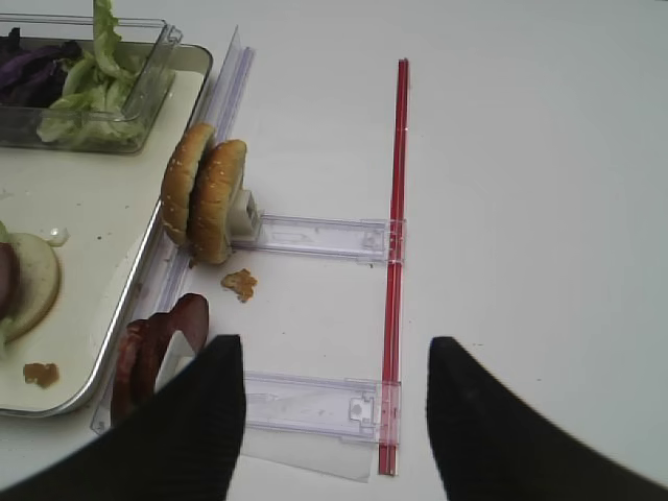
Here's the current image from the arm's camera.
Does the photo show a red strip? True or false?
true
Where along the depth axis is the stacked meat patties at [157, 350], counting from the camera?
0.278 metres
How far does the camera sit from the tray at [104, 209]?
0.407 metres
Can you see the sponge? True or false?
false
